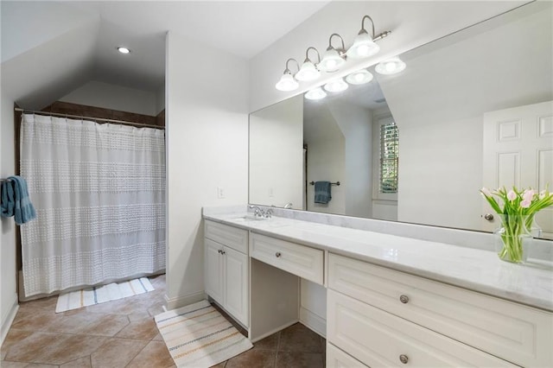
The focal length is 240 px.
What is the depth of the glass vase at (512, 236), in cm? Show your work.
Edges: (514, 215), (514, 263)
True size ≈ 18.1 cm
Apparent size = 263 − 215 = 48 px
Depth = focal length × true size ÷ apparent size = 240 × 18.1 ÷ 48 = 90.5 cm
